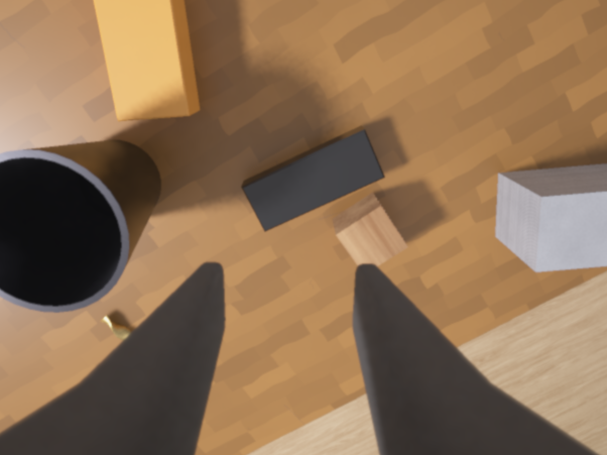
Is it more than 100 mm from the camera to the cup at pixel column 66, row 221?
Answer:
yep
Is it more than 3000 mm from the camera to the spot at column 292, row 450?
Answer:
nope
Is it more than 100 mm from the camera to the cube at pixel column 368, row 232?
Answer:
yep
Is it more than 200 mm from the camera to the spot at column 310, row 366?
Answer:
yep
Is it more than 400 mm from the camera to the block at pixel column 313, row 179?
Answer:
nope
